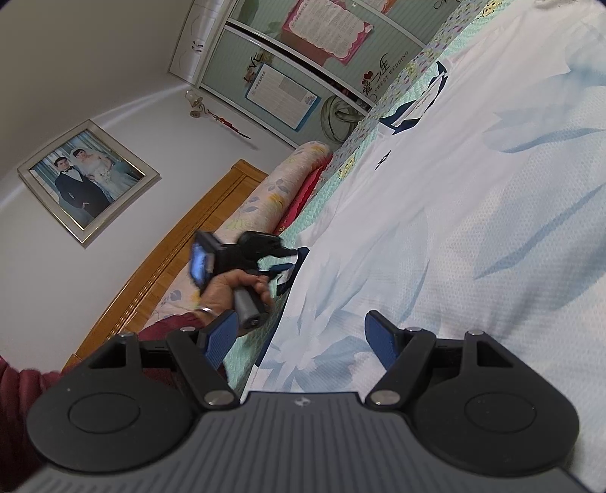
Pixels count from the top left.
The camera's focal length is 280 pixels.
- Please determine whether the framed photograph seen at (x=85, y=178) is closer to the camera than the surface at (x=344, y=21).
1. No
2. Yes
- 2. Yes
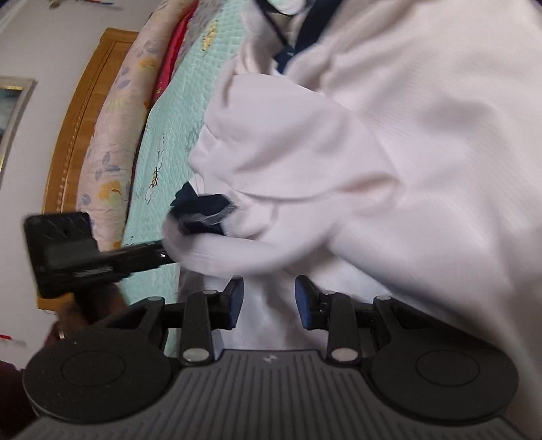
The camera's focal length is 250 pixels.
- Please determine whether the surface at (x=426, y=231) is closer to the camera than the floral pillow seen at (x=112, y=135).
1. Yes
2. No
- 1. Yes
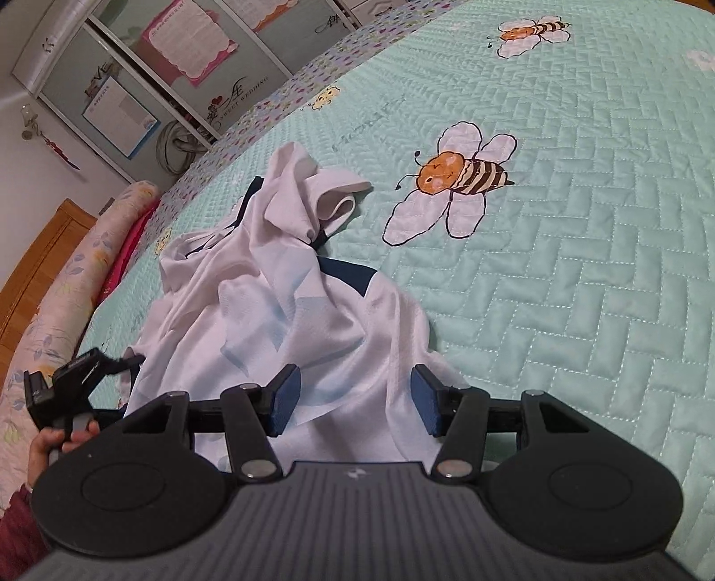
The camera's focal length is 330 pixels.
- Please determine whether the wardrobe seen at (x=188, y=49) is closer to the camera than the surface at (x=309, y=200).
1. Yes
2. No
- 2. No
